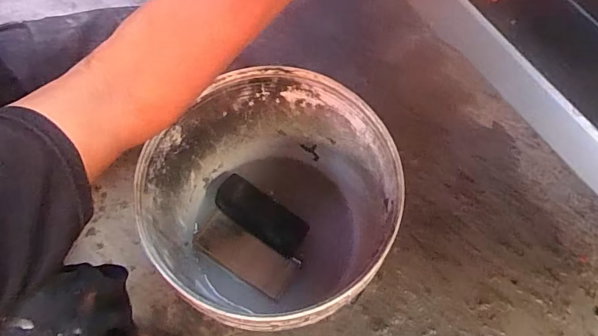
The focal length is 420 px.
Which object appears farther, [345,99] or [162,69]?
[345,99]

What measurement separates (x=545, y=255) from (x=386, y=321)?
12.34 inches

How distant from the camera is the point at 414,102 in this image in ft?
2.86

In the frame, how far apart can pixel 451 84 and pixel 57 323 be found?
822 millimetres

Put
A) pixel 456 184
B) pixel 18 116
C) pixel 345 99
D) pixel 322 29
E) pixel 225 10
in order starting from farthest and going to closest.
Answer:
pixel 322 29 → pixel 456 184 → pixel 345 99 → pixel 225 10 → pixel 18 116

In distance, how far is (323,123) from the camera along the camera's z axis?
58.4 cm

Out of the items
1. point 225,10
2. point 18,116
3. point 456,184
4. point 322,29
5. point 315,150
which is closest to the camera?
point 18,116

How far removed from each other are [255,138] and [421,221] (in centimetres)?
34.5

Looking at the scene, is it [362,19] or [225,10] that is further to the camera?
[362,19]

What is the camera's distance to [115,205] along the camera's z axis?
2.484ft

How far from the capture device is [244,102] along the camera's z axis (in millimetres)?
558

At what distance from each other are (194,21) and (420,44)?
0.71 meters

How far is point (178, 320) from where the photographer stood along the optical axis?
2.190 feet

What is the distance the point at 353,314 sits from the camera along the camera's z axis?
0.69 m

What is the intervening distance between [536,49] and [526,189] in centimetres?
55.1

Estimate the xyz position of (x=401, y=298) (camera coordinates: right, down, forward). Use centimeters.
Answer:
(17.2, 21.8, 70.4)

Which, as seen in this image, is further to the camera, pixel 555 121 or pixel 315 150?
pixel 315 150

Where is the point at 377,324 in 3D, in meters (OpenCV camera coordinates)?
(0.128, 0.256, 0.686)

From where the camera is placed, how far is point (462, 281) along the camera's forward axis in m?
0.72

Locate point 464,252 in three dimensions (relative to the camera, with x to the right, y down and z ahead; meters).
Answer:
(0.293, 0.149, 0.743)

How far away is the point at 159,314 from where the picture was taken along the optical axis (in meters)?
0.67

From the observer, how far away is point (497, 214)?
772 millimetres

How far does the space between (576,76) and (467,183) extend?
0.52m
